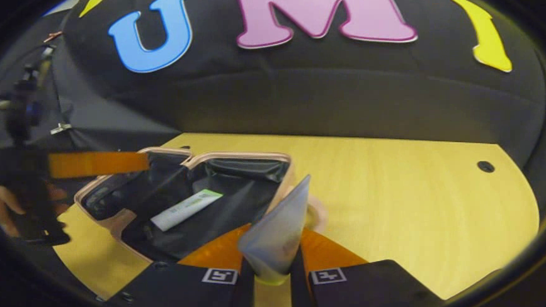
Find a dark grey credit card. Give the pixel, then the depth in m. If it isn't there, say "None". None
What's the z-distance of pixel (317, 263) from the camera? 0.087 m
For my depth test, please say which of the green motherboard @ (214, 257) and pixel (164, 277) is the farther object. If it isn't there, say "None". None
